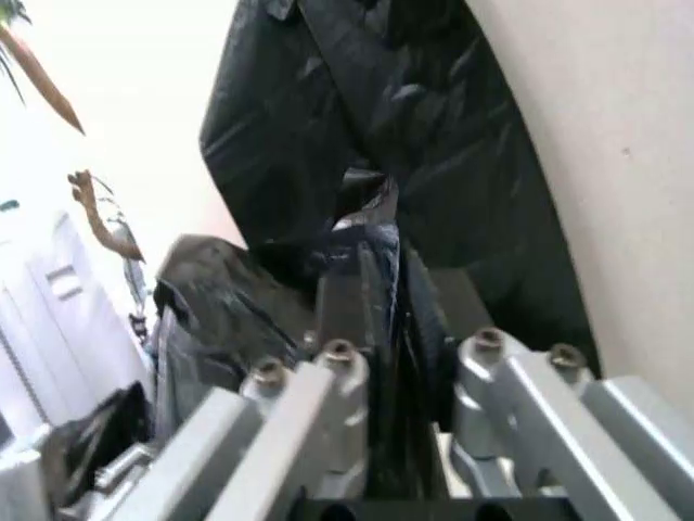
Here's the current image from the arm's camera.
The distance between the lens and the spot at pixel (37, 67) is 124.1 cm.
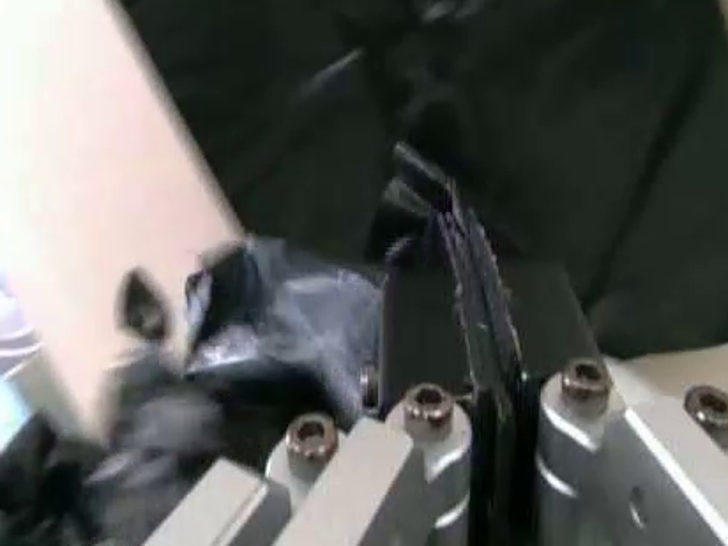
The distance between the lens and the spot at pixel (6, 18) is 54.2 cm.
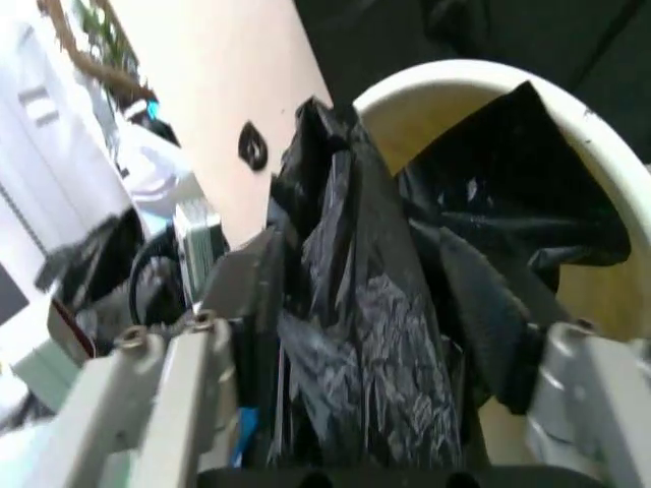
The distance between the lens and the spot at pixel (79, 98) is 112.1 cm.
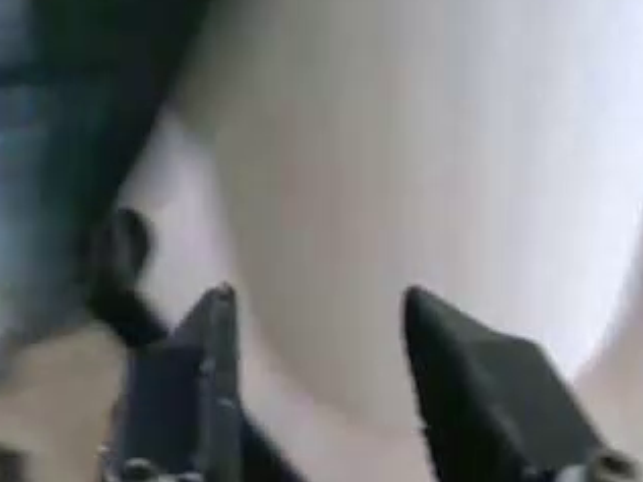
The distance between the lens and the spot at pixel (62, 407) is 55.3 cm.
